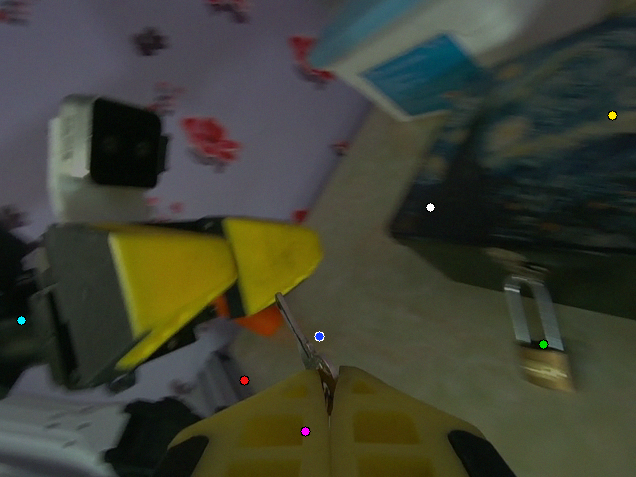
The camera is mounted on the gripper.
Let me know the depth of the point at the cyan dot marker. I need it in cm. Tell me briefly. About 20.5 centimetres from the camera.
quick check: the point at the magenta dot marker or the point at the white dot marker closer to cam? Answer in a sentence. The closer one is the point at the magenta dot marker.
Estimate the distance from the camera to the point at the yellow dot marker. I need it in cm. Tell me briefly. The depth is 21.0 centimetres.
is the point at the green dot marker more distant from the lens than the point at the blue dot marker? no
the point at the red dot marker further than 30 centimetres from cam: yes
